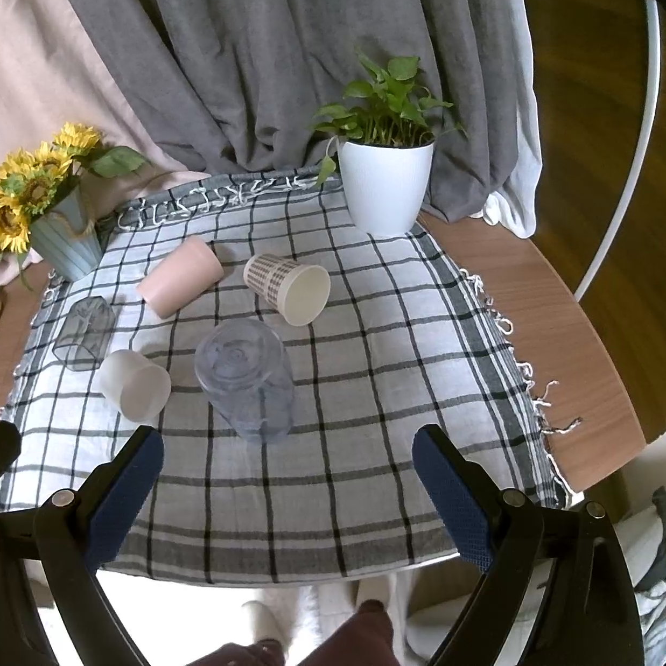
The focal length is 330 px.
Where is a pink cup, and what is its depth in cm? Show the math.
Position in the image: (181, 284)
Opposite edges: (146, 304), (213, 251)
Span in the image = sqrt((213 - 146)^2 + (304 - 251)^2) = 85 px
Actual span: about 11.0 cm
Distance = focal length * actual span / span in the image = 330 * 11.0 / 85 = 42.7 cm
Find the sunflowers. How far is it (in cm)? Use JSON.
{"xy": [30, 203], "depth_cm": 34.2}
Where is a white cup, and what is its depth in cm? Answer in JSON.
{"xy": [135, 386], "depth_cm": 31.3}
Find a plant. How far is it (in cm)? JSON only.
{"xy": [385, 176], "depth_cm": 39.4}
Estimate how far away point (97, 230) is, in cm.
58.3
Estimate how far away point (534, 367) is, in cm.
31.9
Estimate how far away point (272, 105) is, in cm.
42.9
